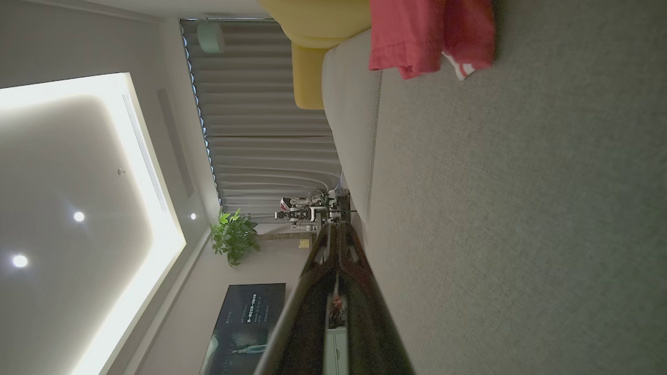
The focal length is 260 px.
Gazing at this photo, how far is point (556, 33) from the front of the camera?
0.381 feet

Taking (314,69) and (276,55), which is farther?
(276,55)

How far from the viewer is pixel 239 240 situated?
3.810 m

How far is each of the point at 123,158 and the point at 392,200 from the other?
3230 millimetres

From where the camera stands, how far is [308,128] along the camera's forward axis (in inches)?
150.17

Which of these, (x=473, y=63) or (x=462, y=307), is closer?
(x=473, y=63)

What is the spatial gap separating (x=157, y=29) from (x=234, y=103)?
1.185m

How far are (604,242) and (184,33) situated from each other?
4245 millimetres

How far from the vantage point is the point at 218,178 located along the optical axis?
409.6 centimetres

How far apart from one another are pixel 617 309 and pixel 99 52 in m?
3.440

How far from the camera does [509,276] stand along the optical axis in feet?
0.521

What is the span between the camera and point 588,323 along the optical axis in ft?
0.389

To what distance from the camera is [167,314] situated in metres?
2.985

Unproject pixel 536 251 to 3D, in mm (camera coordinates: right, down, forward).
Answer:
(112, 24, 140)

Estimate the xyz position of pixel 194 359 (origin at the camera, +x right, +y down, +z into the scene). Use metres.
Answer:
(-1.430, 1.550, 2.590)

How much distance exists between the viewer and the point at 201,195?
4.186 meters

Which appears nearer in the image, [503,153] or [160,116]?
[503,153]

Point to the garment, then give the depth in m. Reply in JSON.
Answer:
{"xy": [417, 36], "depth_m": 0.155}
